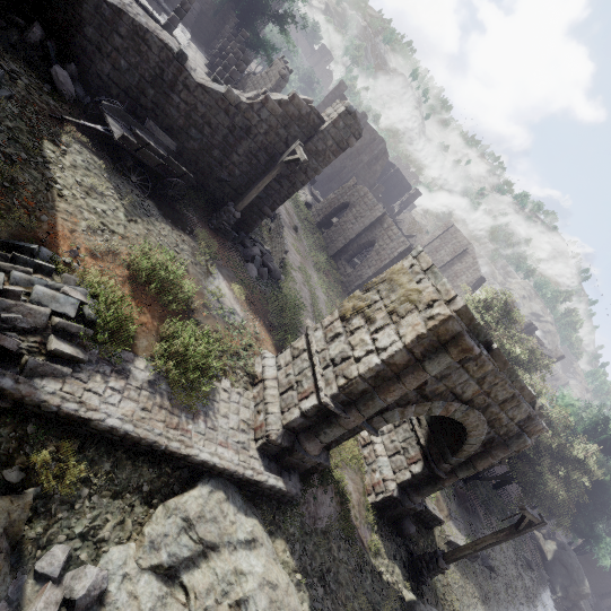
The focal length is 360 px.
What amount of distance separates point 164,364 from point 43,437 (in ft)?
8.27

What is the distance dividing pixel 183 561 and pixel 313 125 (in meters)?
14.9

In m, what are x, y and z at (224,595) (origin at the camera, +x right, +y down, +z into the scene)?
(-1.53, 5.53, 6.66)

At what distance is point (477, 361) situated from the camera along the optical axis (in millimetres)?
8488

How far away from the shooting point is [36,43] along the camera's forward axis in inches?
438

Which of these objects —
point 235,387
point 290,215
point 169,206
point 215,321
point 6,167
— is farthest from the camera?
point 290,215

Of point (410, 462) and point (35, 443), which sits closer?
point (35, 443)

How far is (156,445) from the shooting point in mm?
6909

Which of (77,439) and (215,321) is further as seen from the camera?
(215,321)

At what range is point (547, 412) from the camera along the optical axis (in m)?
21.5

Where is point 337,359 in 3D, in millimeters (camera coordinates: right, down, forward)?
(819, 1399, 9070)

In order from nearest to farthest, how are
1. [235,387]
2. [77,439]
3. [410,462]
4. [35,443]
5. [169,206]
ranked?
[35,443], [77,439], [235,387], [410,462], [169,206]

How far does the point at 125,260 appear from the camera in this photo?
9.11 metres

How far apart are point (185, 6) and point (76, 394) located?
960 inches

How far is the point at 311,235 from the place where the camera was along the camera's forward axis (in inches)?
1223

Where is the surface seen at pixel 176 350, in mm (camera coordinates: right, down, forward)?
(-2984, 1081, 8487)

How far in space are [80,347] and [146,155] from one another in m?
7.13

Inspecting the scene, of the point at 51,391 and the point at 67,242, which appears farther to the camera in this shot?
the point at 67,242

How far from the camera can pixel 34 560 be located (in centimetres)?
523

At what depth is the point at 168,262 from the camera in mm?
9603

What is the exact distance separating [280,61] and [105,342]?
25903 millimetres

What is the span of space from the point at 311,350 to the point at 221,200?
953cm

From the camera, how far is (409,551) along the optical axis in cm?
1282
